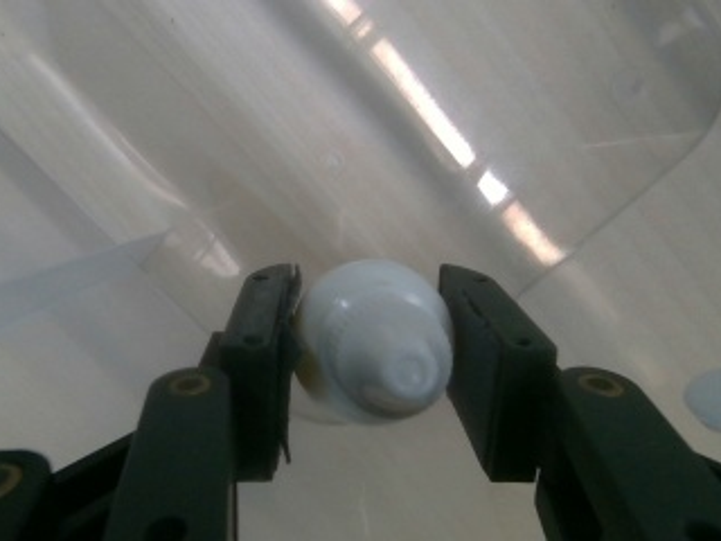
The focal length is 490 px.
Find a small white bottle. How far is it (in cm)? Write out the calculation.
Location: (375, 325)
Opposite edges: (374, 260), (374, 422)
Span in the image = 422 − 260 = 162 px
Real span ≈ 2.8 cm
Distance from the camera = focal length × real span / span in the image = 490 × 2.8 / 162 = 8.5 cm
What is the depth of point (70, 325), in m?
0.163
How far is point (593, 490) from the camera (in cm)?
5.7
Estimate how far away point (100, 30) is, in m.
0.143
